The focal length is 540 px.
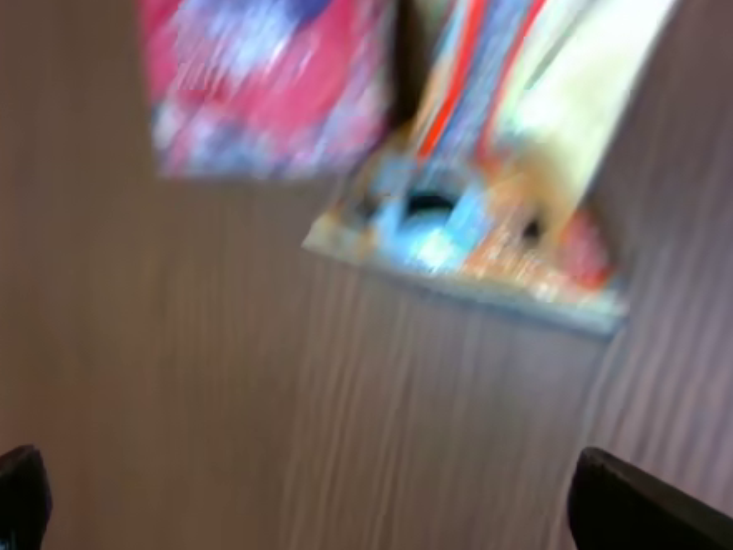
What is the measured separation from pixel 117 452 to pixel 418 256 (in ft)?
1.145

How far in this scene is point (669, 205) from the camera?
253 millimetres

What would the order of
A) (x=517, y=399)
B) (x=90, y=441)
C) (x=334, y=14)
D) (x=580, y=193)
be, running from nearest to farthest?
(x=334, y=14) < (x=580, y=193) < (x=517, y=399) < (x=90, y=441)

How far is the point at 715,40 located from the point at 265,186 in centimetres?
22.5

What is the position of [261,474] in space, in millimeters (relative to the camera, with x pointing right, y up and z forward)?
(-76, -143, 379)

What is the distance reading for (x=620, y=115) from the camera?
250mm

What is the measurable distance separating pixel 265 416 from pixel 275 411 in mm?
11

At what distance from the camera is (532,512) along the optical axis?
0.312 metres

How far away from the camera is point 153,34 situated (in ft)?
0.857

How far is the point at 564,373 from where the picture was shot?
0.287m

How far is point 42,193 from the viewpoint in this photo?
39.5 cm

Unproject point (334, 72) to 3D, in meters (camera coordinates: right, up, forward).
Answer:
(-0.014, 0.088, 0.235)

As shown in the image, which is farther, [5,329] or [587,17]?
[5,329]

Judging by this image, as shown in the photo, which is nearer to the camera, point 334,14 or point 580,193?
point 334,14

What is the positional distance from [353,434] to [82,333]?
0.240 m

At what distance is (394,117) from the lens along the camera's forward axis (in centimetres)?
26.0

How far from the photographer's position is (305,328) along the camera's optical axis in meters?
0.337
